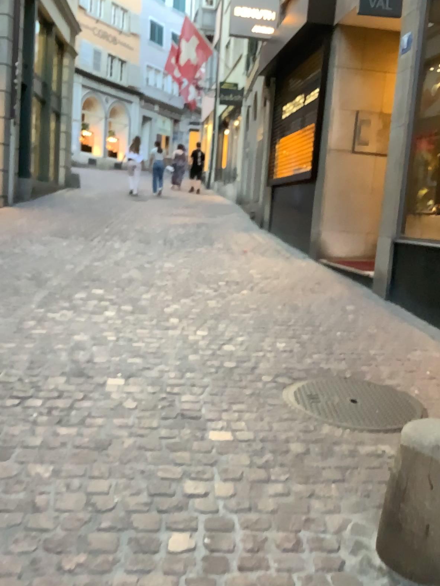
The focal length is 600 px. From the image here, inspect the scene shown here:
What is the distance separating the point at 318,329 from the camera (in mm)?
4492

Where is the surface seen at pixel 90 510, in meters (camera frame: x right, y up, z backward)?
(-0.44, -0.73, -2.04)

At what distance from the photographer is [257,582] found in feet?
5.69

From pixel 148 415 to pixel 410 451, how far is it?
136 centimetres

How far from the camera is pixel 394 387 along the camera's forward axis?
11.1ft

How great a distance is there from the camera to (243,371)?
3493 millimetres

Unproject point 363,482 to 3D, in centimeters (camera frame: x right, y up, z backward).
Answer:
(55, -73, -232)

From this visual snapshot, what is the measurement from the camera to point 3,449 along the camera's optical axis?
7.88ft

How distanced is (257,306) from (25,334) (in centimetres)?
189

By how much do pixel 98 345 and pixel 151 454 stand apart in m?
1.44

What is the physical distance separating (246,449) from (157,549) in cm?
75

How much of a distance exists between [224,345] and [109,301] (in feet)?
4.07

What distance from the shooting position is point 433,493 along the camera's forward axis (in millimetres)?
1726

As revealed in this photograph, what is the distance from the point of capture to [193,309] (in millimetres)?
4707

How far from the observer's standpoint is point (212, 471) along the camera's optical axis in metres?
2.34

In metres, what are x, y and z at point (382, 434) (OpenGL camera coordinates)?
(0.74, -0.65, -2.73)

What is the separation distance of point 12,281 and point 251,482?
11.0 ft

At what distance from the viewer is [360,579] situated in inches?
69.7
